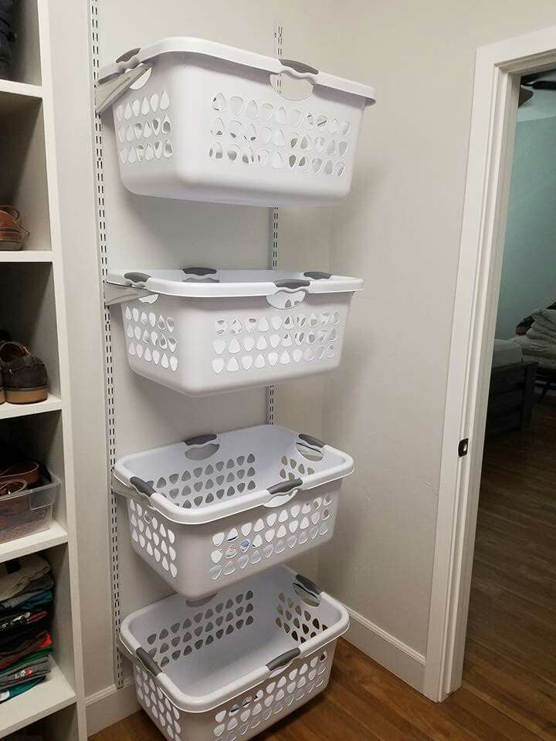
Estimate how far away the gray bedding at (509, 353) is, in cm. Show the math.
Edge pixels: (492, 354), (522, 354)
Actual size ≈ 23.1 cm
Apparent size = 522 - 492 = 30 px
Focal length ≈ 580 px
Depth = focal length × actual size / apparent size = 580 × 23.1 / 30 = 446.6 cm
